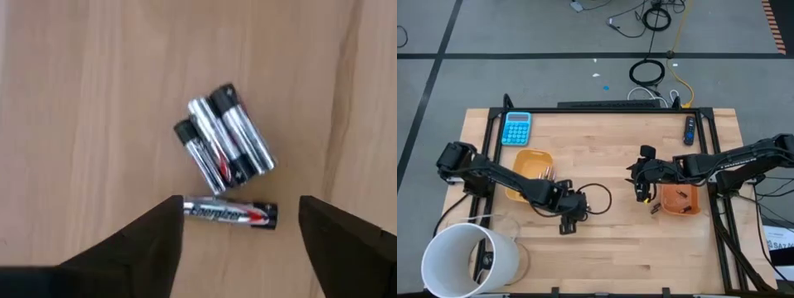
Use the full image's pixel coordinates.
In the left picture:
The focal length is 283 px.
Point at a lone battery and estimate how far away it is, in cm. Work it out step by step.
Location: (228, 212)
Edges: (229, 222), (231, 199)
Apparent span = sqrt((231 - 229)^2 + (222 - 199)^2) = 23 px
True span ≈ 1.2 cm
Depth = focal length * true span / apparent span = 283 * 1.2 / 23 = 14.8 cm
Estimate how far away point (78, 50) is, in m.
0.157
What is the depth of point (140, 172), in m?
0.157
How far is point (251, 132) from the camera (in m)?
0.143
